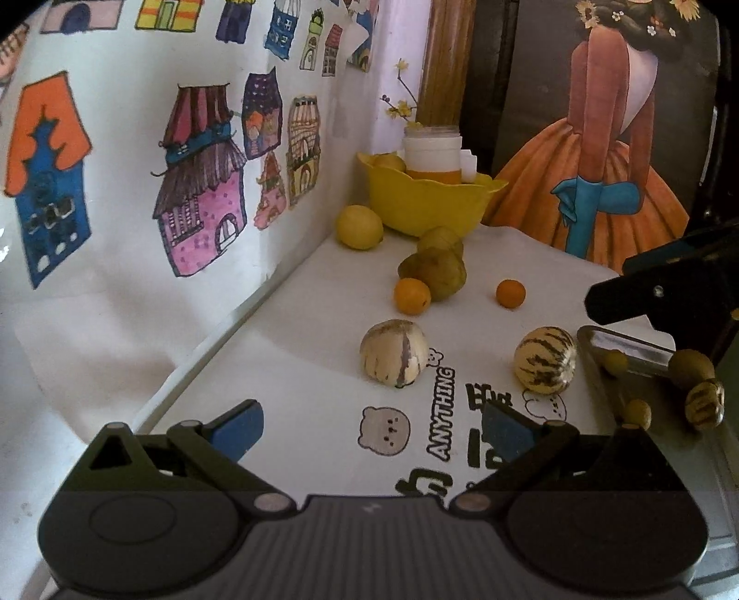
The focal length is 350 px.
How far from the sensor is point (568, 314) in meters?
0.37

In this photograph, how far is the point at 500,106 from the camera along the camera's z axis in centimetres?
63.2

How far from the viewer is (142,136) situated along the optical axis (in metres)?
0.12

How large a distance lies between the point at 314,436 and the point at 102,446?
5.55 inches

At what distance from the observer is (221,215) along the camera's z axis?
0.20 metres

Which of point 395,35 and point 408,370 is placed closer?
point 408,370

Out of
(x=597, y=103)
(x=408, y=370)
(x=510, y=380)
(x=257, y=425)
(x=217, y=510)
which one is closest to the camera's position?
(x=217, y=510)

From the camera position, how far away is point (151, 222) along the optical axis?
5.63 inches

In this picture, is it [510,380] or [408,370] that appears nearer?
[408,370]

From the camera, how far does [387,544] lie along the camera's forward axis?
4.8 centimetres

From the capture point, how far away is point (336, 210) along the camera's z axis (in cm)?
44.3

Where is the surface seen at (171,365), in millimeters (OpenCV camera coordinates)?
(-114, 26, 168)

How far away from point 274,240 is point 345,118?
0.716 feet

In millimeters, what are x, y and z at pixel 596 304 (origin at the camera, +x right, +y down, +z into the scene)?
(102, -7, 132)

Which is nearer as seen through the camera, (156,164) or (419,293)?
(156,164)

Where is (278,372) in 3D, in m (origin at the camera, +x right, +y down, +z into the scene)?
(-0.067, 0.037, 0.235)

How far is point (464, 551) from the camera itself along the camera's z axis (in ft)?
0.15

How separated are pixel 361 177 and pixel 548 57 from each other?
564mm

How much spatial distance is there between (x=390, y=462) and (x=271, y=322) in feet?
0.50

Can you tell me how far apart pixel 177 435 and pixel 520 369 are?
23.6cm

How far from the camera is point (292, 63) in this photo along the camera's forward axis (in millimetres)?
213

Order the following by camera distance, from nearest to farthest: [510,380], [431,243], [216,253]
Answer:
1. [216,253]
2. [510,380]
3. [431,243]

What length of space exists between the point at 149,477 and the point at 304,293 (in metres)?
0.27
